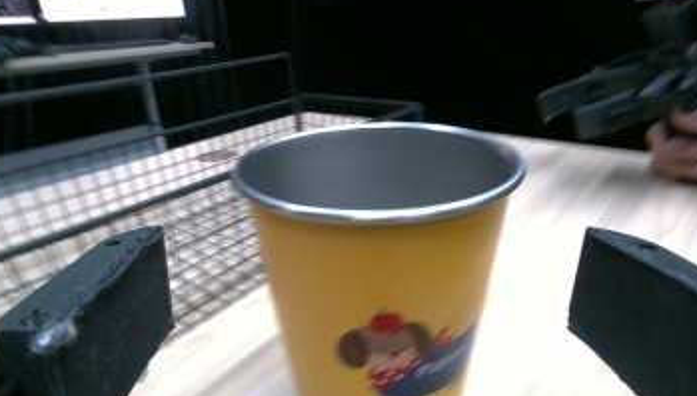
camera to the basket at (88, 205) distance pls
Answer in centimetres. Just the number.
40.9
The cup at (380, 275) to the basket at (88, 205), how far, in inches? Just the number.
15.7
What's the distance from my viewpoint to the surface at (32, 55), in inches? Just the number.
56.0
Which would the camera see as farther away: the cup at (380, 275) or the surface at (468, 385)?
surface at (468, 385)
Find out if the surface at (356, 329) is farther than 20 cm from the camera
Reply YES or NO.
NO
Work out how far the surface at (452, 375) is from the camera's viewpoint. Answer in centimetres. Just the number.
13.2
